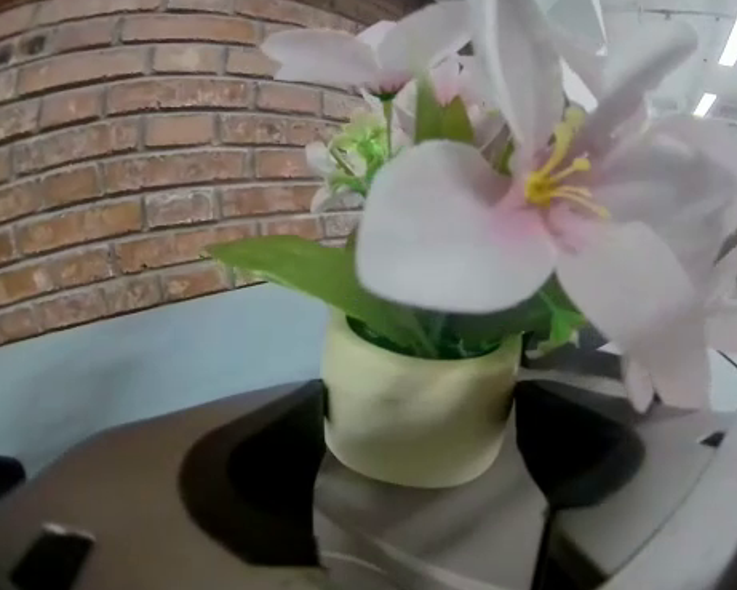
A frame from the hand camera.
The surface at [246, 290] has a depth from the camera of 39 centimeters.
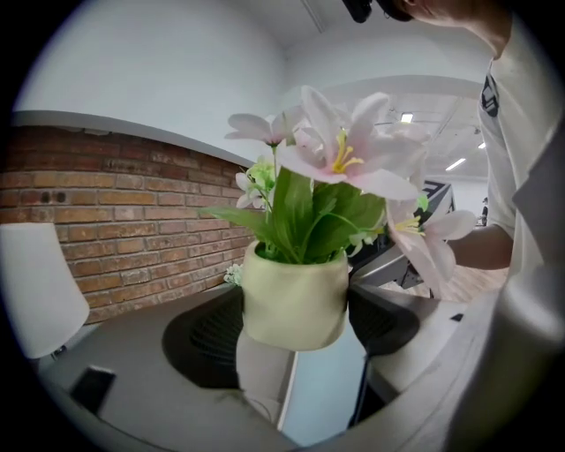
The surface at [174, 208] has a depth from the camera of 44 centimeters.
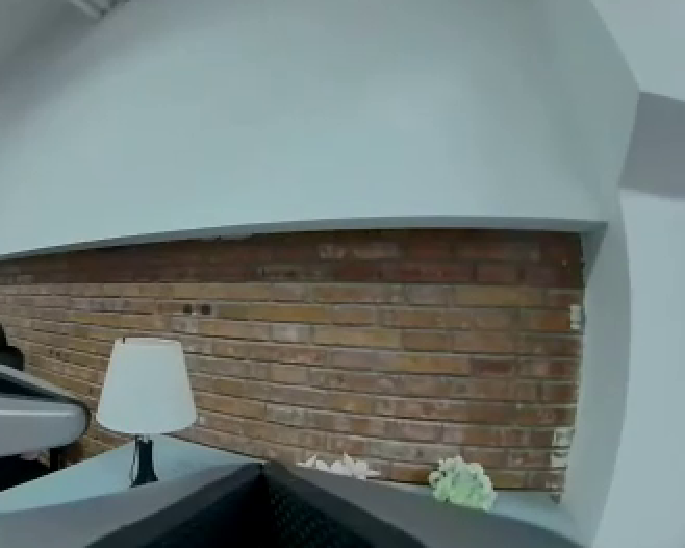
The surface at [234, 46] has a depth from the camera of 85 centimeters.
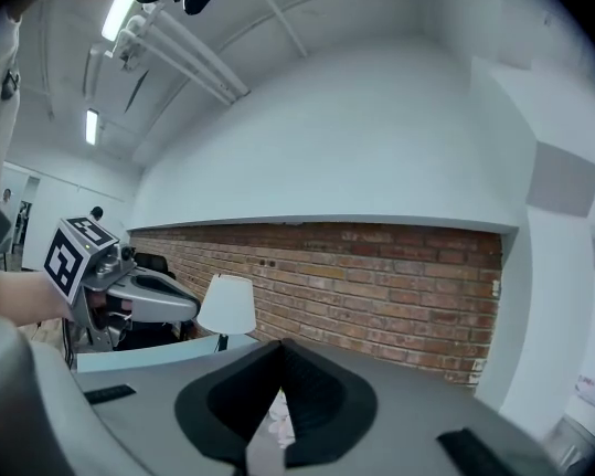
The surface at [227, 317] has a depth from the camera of 45 centimeters.
